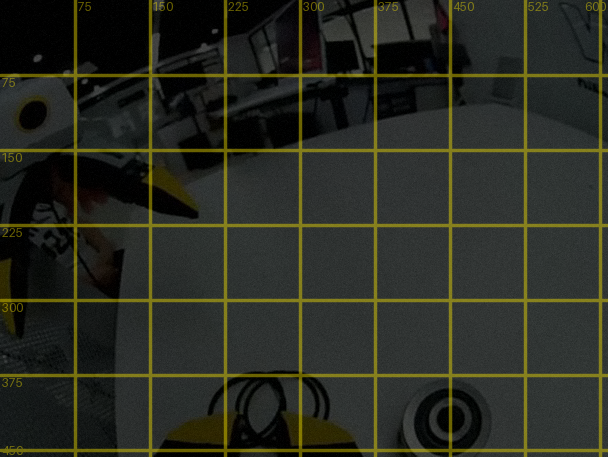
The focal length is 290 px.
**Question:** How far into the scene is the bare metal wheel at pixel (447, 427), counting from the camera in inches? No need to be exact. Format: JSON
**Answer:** {"answer_in": 3}

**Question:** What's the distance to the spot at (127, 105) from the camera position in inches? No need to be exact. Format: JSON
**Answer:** {"answer_in": 155}

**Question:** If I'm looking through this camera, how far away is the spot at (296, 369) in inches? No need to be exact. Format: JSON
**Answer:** {"answer_in": 6}

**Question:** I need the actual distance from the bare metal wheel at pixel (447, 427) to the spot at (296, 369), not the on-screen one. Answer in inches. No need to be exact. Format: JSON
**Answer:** {"answer_in": 4}

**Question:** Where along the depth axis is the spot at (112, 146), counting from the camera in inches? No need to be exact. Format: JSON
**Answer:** {"answer_in": 8}

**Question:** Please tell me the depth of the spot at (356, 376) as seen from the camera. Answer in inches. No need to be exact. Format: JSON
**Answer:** {"answer_in": 6}

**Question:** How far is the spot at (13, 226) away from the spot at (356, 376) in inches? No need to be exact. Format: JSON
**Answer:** {"answer_in": 9}

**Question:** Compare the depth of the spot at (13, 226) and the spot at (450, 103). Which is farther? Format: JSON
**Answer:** {"answer": "spot at (450, 103)"}

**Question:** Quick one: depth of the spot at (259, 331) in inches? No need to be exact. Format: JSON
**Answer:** {"answer_in": 7}

